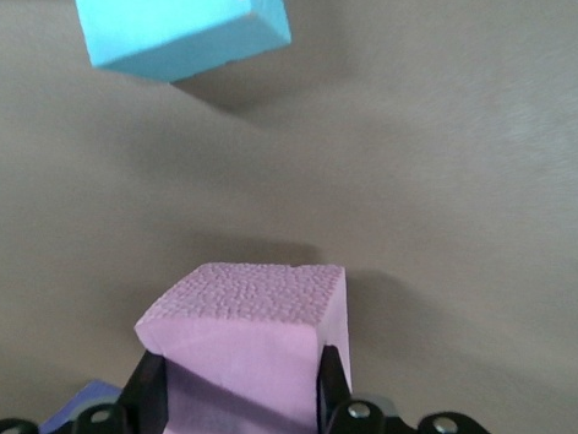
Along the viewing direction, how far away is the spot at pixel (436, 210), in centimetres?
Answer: 20.2 centimetres
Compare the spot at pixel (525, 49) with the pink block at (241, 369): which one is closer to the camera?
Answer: The pink block at (241, 369)
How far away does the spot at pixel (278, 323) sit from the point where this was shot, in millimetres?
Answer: 137 millimetres
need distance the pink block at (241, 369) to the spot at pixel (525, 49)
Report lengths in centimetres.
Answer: 15.9 centimetres
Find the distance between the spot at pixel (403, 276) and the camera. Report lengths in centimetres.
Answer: 20.9 centimetres
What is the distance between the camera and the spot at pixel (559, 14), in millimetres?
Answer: 179 millimetres
